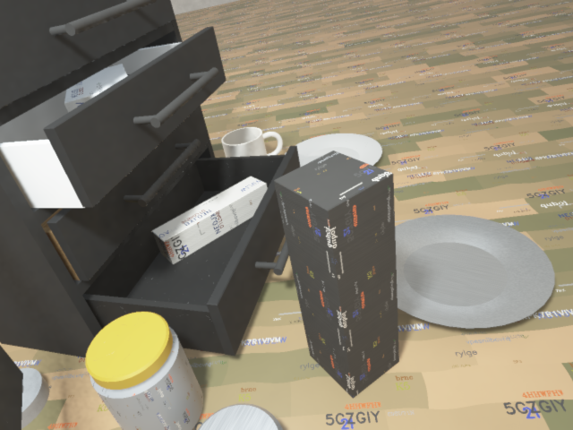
Operator: How far does the camera sit from the box at [344, 264]? I need it in meters. Answer in a sentence.
Robot: Its depth is about 0.325 m.
Operator: How far does the spot at pixel [420, 243] lie from the point of view of this shot? I need it in meters. Tell me briefly.
Robot: 0.575 m or so.
Operator: The plate at [469, 271] — depth? I need it in meters. Answer in a sentence.
Robot: It's 0.522 m away.
Operator: Is the spot at pixel [164, 413] more in the foreground than the spot at pixel [249, 253]?
Robot: Yes
